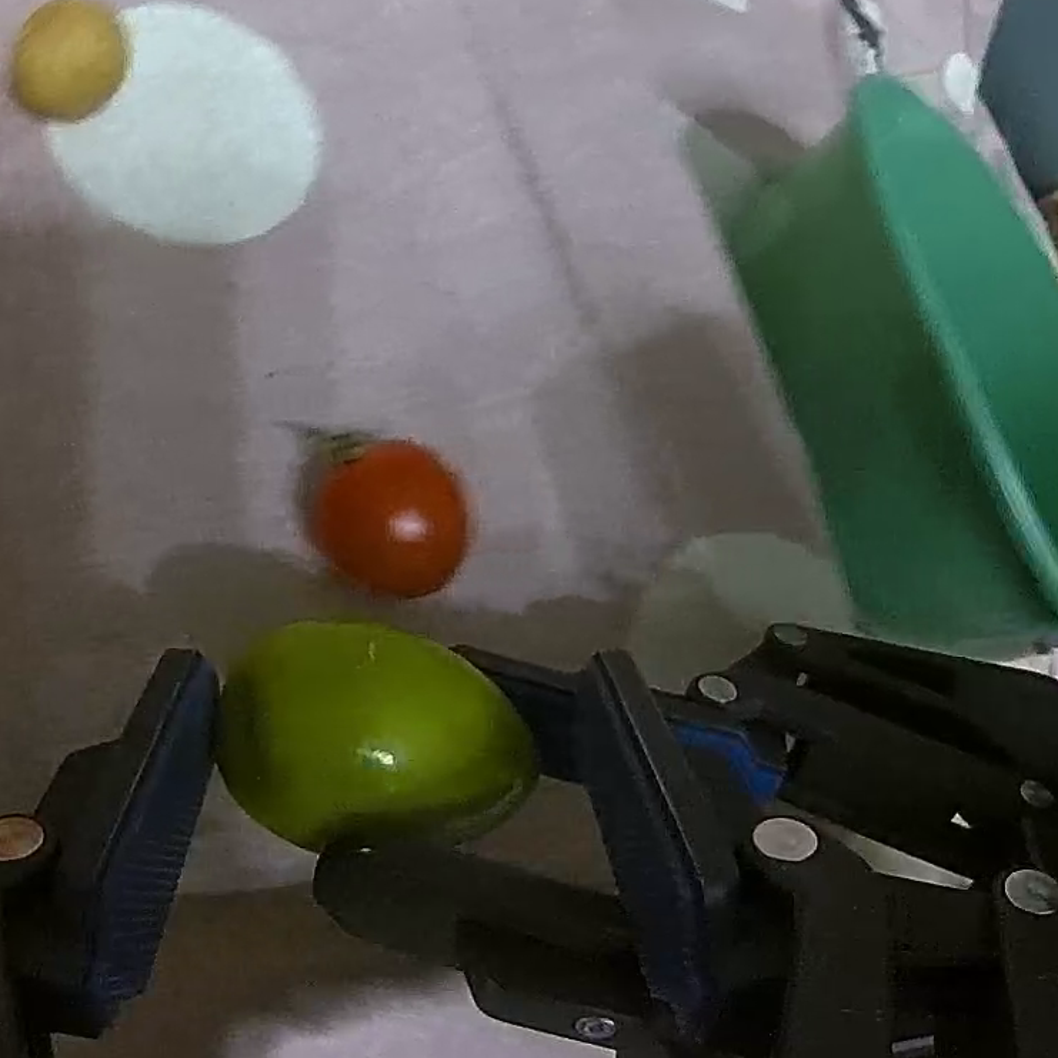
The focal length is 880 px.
Prompt: Is the right half of the image free of the green plastic basin at (x=910, y=354)?
Response: No.

Prompt: The green plastic basin at (x=910, y=354) would linger in the frame longest under a pan in which direction, left or right?
Response: Right.

Prompt: With one ping from a sonar on the camera, would it pick up the echo off the lone red tomato at (x=391, y=519) before the one off the dark green oval fruit at (x=374, y=733)?
Response: No.

